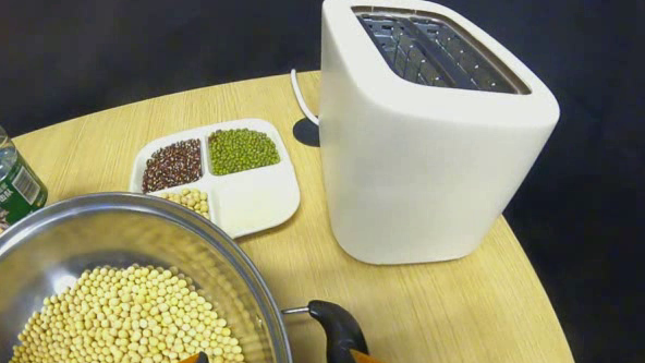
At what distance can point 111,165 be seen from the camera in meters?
0.341

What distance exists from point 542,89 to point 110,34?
1.709 ft

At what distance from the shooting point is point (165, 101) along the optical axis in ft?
1.450

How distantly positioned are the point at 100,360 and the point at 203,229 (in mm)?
138

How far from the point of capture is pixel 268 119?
401 millimetres

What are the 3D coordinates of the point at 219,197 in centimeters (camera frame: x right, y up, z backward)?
(-8.9, -1.5, -29.1)

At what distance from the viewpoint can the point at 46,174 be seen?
33.1 centimetres

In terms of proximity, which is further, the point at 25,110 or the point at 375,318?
the point at 25,110

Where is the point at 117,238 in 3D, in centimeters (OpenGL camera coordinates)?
(-15.1, -4.6, -22.3)

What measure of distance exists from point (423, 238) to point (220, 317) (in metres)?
0.150

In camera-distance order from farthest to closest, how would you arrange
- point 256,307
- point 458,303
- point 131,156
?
point 131,156
point 458,303
point 256,307

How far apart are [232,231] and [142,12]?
38.7cm

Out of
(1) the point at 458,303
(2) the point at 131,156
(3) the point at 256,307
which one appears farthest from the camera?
(2) the point at 131,156

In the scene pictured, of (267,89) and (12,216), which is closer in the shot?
(12,216)

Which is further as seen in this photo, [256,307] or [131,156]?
[131,156]

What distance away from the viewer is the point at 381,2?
266mm

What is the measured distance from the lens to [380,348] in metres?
0.208

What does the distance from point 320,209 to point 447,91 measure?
0.172m

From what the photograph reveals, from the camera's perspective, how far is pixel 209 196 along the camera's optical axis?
0.941 ft

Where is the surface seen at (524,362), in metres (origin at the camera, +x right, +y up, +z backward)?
(0.156, -0.143, -0.193)

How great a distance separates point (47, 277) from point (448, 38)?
0.393 meters

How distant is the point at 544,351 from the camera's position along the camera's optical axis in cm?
19.8

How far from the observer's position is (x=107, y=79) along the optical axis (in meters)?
0.446
